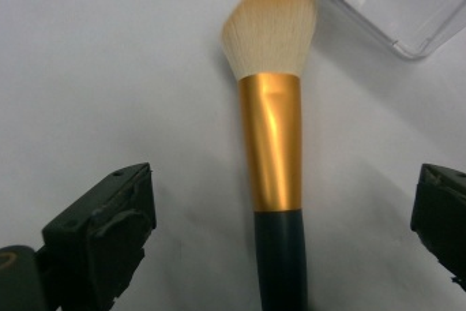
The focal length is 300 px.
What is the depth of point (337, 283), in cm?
11.0
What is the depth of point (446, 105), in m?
0.114
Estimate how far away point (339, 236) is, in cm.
11.2
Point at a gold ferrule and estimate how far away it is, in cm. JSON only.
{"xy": [270, 90], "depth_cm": 10.0}
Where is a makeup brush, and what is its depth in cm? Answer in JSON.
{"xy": [270, 25], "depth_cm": 10.0}
